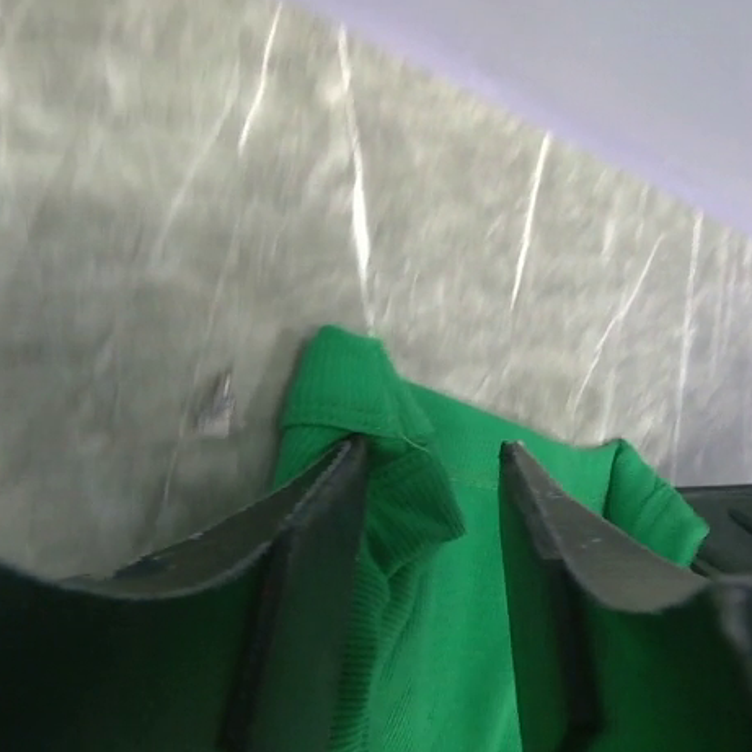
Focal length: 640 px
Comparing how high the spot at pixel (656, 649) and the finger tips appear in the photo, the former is lower.
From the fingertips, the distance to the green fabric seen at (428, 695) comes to 7.4 cm.
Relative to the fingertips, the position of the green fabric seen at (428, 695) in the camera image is lower.
